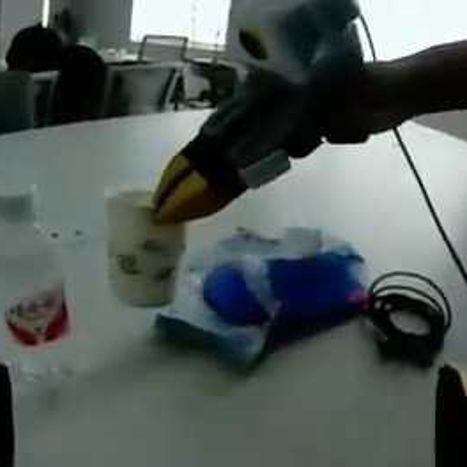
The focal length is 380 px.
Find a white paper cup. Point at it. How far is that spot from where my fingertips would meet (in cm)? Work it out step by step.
Where the fingertips would meet: pixel (241, 335), depth ~ 12.4 cm
White paper cup: pixel (140, 253), depth ~ 27.2 cm
Forward = object depth - fingertip depth = 27.2 - 12.4 = 14.8 cm
Right of the fingertips ~ -7.9 cm
Down from the fingertips ~ -0.3 cm
Total distance = sqrt(forward**2 + right**2 + down**2) = sqrt(14.8**2 + (-7.9)**2 + (-0.3)**2) = 16.8 cm
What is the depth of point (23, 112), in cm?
98.2
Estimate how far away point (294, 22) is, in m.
0.212
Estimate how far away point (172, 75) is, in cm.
159.7
